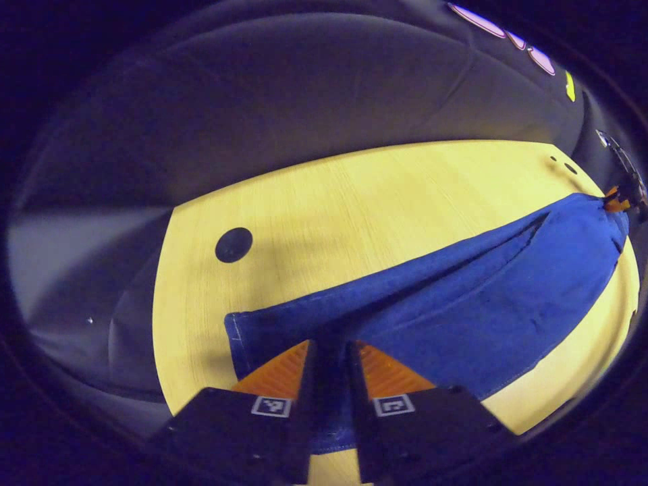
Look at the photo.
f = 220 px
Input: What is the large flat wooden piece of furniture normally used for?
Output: Working or placing things on
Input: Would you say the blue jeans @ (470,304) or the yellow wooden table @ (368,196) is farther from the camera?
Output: yellow wooden table
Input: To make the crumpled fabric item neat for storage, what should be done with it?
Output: Smooth and fold it
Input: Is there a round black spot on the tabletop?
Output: Yes, there is
